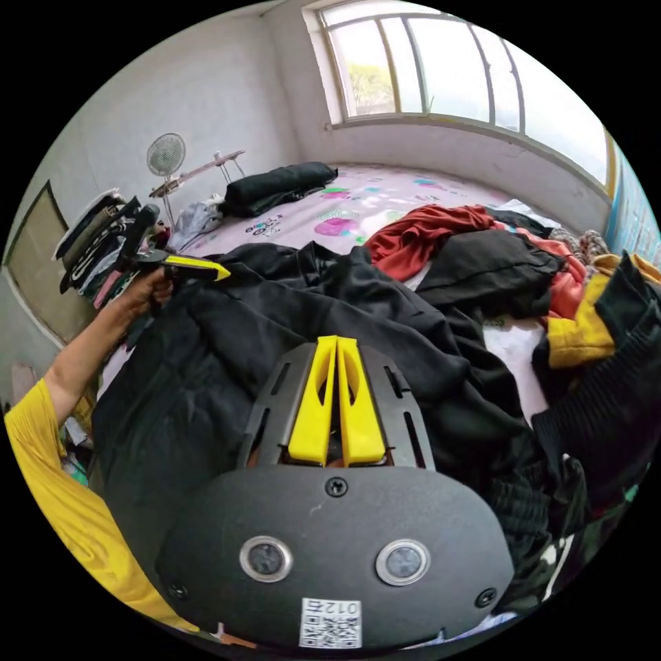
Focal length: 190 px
- Looking at this photo, what's the depth of point 453,225, in meters? A rough figure will do. Format: JSON
- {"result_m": 0.38}
- If you measured from the camera, how much farther would point 352,427 be than point 263,486, in meters? A rough figure will do. Format: JSON
- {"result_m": 0.02}
- How far off is point 449,370 from point 352,427, in meters? A rough figure will do. Format: JSON
- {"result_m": 0.18}
- Is point 396,215 more distant from the camera than 0.5 m? Format: JSON
- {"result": true}
- Point 183,342 or point 449,370, farther from camera? Format: JSON
- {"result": "point 183,342"}
